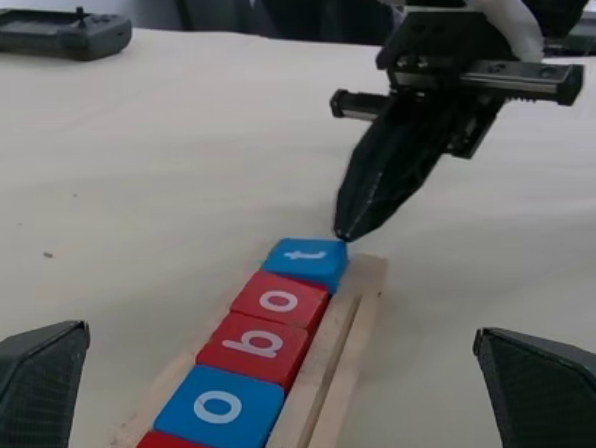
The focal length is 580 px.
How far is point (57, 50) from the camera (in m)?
0.566
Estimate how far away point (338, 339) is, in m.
0.202
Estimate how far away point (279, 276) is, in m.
0.220
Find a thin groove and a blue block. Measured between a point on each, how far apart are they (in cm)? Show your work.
Thin groove: pixel (312, 416), depth ≈ 17.0 cm
Blue block: pixel (219, 409), depth ≈ 16.1 cm
Gap across the image ≈ 2.7 cm
Depth gap = 17.0 - 16.1 = 0.9 cm
Straight-line distance = √(gap across the image² + depth gap²) = √(2.7² + 0.9²) = 2.8 cm
